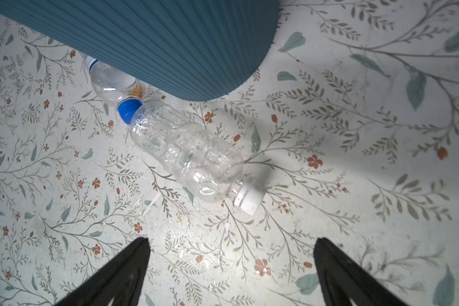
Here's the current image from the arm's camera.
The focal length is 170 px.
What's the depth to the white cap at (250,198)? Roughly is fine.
16 cm

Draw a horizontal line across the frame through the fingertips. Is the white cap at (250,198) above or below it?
above

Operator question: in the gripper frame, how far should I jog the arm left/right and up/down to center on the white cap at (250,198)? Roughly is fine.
right: 2 cm; down: 2 cm

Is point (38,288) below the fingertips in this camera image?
yes

